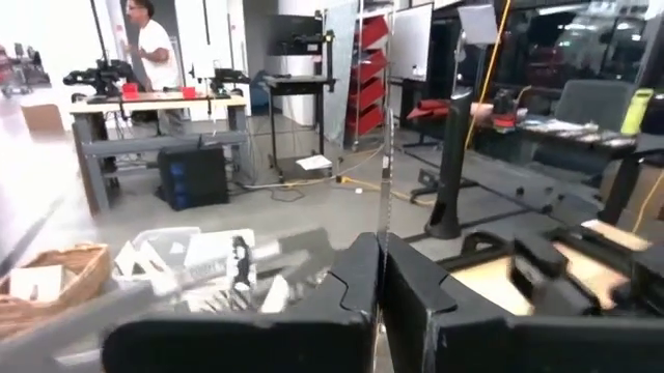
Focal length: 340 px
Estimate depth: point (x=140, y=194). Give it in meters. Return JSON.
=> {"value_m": 2.99}
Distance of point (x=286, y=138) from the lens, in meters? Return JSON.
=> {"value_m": 3.99}
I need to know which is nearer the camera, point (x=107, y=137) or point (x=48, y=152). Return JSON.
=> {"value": "point (x=107, y=137)"}
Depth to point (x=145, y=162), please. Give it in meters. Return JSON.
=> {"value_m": 3.17}
